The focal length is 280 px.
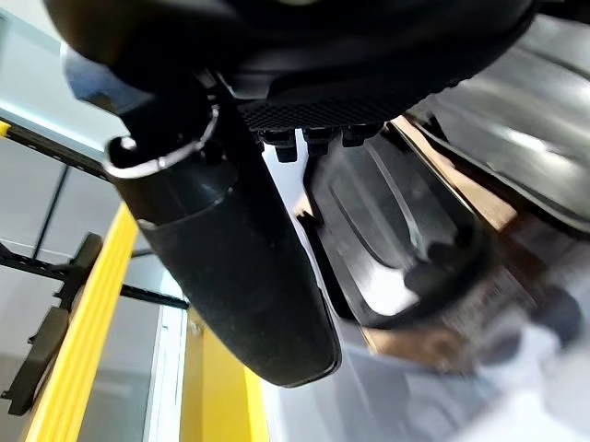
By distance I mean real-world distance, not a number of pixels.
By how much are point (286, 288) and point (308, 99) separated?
4.6 centimetres

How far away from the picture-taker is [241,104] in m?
0.062

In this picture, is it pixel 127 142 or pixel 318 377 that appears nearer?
pixel 127 142

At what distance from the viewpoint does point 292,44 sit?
0.161 feet

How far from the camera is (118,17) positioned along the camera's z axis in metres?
0.042

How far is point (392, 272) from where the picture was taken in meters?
0.261

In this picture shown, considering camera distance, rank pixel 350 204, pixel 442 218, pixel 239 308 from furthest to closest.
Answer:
1. pixel 350 204
2. pixel 442 218
3. pixel 239 308

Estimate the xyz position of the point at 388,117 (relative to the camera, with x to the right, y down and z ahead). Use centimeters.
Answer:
(2.5, -2.9, 7.3)

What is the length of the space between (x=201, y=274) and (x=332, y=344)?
2.13 inches

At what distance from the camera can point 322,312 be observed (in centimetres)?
8.7

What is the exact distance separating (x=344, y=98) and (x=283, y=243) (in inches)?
1.42

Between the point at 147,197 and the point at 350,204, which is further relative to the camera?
the point at 350,204

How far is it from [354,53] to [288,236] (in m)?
0.040

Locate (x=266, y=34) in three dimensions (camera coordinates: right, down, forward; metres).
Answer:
(-0.005, -0.033, 0.047)

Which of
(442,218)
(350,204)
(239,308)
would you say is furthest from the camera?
(350,204)

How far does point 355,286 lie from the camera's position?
29.0cm

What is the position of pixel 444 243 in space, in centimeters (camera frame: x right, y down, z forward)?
(12.5, 1.2, 23.3)

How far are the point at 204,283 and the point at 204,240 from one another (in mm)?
12

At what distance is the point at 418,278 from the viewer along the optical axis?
242mm

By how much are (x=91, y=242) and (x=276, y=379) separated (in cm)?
91.7

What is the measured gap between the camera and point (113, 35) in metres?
0.044

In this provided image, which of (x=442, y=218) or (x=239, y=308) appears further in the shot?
(x=442, y=218)

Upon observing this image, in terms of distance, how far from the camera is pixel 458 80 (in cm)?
6.0
